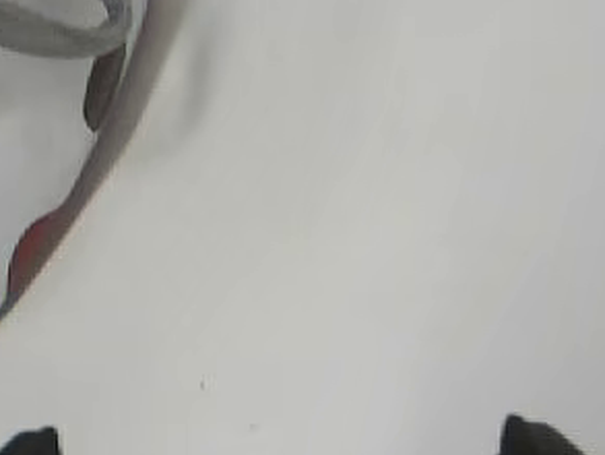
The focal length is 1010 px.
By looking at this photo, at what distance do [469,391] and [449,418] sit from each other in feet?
0.045

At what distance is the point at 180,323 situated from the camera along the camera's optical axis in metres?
0.419

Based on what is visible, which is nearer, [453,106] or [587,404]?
[587,404]

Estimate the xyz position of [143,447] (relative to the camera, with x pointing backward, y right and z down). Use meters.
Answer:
(-0.391, -0.062, 0.086)

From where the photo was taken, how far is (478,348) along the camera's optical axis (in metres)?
0.399

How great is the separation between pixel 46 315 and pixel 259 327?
3.63 inches

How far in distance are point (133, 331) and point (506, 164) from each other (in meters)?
0.177

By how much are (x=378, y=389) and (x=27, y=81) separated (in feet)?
0.601

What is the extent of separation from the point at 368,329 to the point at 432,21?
0.168 meters

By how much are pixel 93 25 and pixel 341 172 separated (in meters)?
0.124

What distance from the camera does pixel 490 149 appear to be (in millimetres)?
451

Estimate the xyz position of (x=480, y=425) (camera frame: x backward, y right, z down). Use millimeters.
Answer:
(-382, 67, 75)

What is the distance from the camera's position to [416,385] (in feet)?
1.291

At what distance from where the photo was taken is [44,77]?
406 millimetres

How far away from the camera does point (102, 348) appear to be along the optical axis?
41.6 centimetres

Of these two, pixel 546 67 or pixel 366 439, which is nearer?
pixel 366 439

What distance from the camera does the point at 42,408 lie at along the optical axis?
0.404 m

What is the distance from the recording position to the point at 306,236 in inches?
17.16

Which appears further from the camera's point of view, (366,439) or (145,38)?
(145,38)

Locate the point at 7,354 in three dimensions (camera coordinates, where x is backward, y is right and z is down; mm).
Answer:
(-419, -123, 53)

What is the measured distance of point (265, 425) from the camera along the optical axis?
0.391 m
